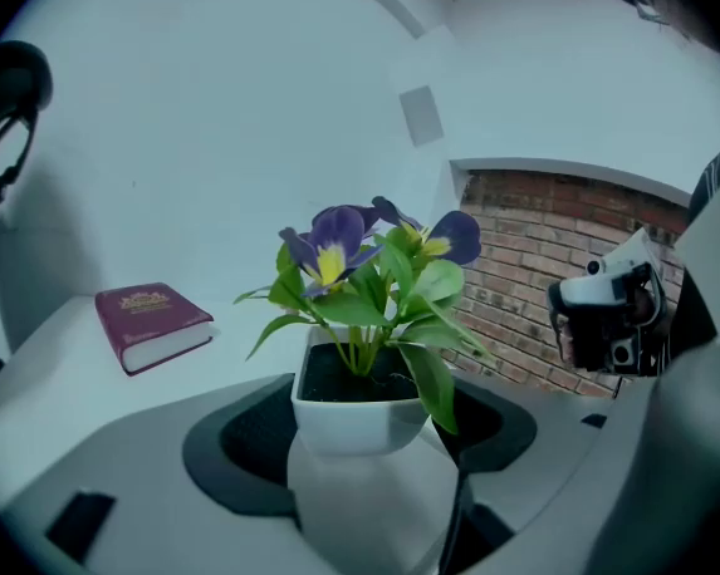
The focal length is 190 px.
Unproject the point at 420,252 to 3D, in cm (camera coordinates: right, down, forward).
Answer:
(3.3, -1.9, 10.0)

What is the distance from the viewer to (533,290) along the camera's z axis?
52.9 cm

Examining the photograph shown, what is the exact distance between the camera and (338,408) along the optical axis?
0.250 feet

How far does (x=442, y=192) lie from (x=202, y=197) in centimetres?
75.5

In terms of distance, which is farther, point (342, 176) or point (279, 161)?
point (342, 176)

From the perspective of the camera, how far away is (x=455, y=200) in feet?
2.328

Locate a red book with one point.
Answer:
(153,324)

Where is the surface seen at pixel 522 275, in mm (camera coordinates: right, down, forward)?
(583, -40, 559)

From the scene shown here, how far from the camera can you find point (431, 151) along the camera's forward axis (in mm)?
619

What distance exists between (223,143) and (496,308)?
0.967m

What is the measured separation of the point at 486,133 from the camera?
49.4 centimetres

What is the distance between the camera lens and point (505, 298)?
600 millimetres

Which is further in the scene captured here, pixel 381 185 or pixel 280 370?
pixel 381 185

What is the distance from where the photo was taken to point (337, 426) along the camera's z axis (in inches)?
3.23

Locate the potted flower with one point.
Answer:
(362, 382)

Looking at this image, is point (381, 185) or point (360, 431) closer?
point (360, 431)

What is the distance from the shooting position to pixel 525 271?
54.9 centimetres

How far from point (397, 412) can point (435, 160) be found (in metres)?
0.809

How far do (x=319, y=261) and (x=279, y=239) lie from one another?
437mm
